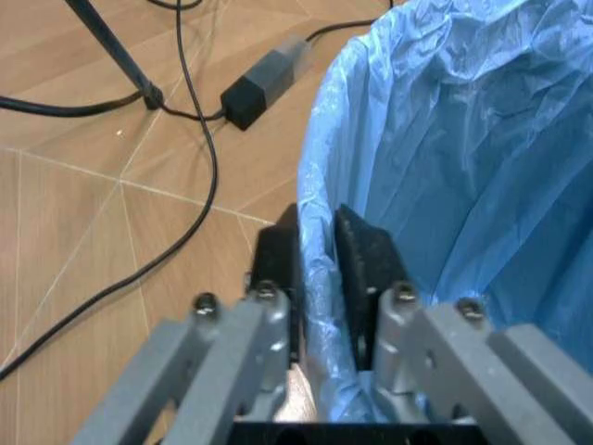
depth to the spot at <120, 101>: 0.523 m.
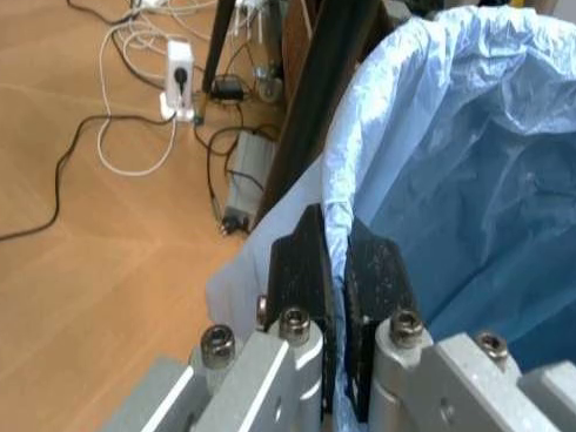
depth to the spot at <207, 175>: 1.077 m.
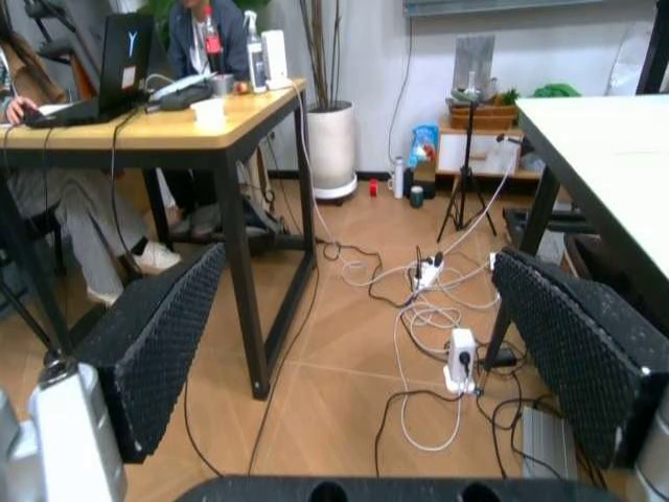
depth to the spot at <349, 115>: 2.213 m.
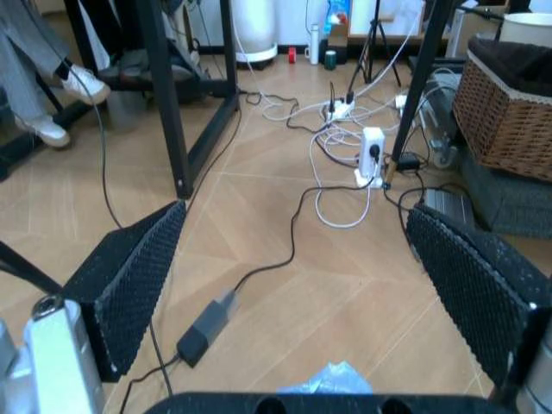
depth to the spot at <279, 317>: 0.714 m.
